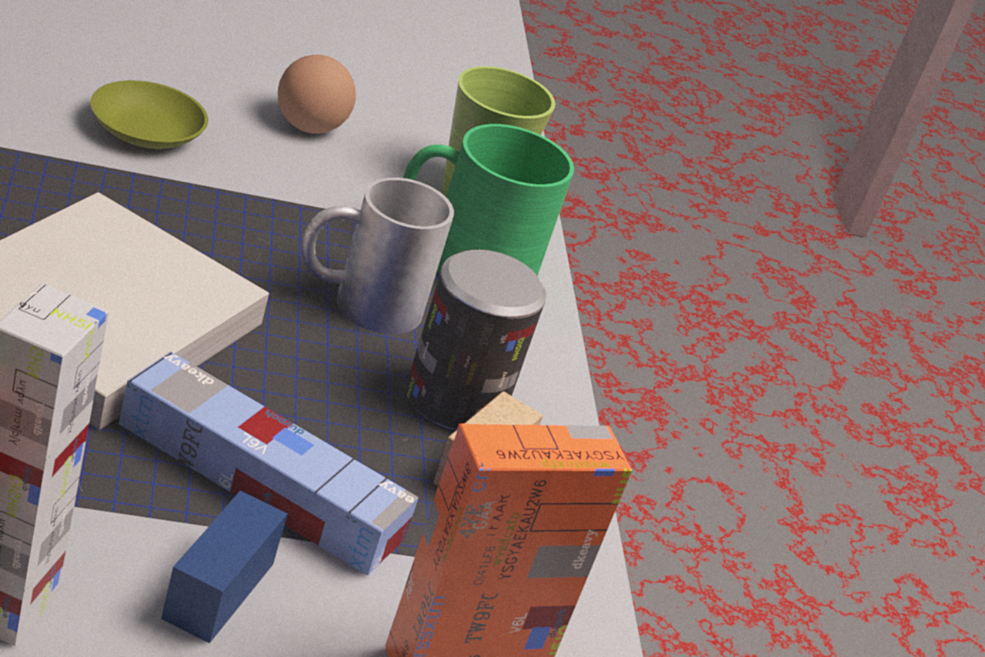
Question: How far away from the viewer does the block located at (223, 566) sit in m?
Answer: Estimated at 0.99 metres.

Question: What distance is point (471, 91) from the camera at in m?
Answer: It's 1.45 metres away.

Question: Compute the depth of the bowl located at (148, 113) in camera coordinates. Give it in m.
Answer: Roughly 1.44 metres from the viewpoint.

